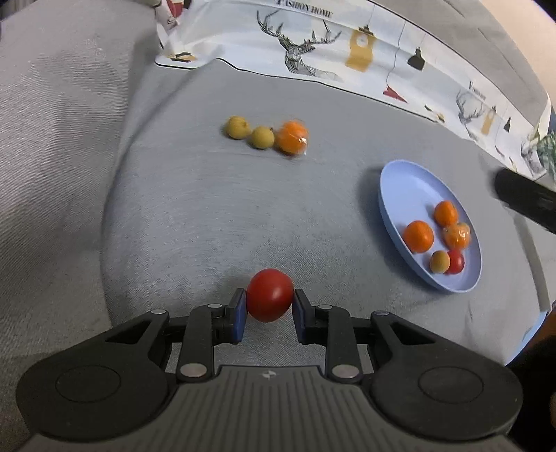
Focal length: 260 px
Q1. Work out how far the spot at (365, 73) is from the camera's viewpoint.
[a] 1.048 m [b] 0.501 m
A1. b

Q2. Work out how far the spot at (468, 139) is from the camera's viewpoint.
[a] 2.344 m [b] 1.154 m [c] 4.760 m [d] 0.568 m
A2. d

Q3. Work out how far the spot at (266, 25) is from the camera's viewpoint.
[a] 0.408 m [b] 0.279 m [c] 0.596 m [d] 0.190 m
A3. a

